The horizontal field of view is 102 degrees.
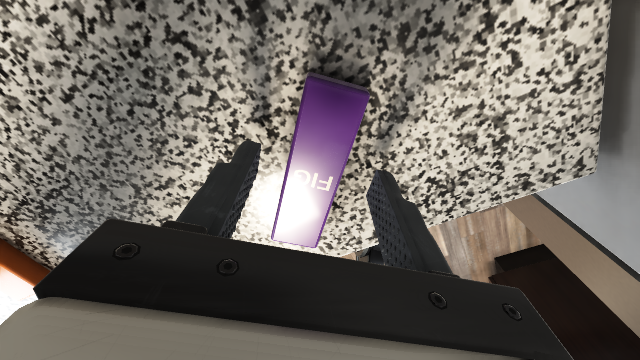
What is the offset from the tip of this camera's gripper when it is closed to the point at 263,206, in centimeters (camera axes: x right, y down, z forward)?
(-4.1, 2.5, 4.4)

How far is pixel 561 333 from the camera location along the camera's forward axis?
113.4 cm

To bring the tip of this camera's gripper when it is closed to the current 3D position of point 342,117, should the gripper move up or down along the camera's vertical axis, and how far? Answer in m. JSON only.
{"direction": "up", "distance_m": 0.029}

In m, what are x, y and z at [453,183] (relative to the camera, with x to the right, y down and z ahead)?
(0.096, 0.003, 0.186)

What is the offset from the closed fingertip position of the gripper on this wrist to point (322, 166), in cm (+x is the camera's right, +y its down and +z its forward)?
(0.3, -0.3, 0.8)

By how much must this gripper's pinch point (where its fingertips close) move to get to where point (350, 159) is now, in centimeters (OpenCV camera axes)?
(2.3, -0.9, 2.3)

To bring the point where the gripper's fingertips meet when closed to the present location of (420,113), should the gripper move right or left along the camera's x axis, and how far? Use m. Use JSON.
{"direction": "right", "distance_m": 0.064}

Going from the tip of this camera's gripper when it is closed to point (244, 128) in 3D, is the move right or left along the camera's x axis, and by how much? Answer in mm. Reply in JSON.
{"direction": "left", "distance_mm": 46}

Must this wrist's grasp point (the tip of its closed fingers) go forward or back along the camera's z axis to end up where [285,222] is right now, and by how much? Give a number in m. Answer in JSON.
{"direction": "forward", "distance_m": 0.031}

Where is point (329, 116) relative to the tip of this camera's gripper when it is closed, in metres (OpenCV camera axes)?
(0.007, -0.030, -0.008)

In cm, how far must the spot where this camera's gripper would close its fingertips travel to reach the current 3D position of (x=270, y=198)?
5.6

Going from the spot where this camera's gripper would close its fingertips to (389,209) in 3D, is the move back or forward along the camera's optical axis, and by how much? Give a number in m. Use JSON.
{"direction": "back", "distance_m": 0.030}

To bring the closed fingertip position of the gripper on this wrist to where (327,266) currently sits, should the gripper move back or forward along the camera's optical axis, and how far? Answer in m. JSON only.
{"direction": "back", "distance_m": 0.089}

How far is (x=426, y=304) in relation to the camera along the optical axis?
0.06m

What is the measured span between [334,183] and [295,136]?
40 mm

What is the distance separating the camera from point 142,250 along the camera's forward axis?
5.5cm

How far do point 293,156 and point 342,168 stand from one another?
3.1cm

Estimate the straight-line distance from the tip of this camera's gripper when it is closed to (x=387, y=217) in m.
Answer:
0.05

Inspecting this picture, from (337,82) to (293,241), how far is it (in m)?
0.12

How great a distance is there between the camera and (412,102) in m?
0.16
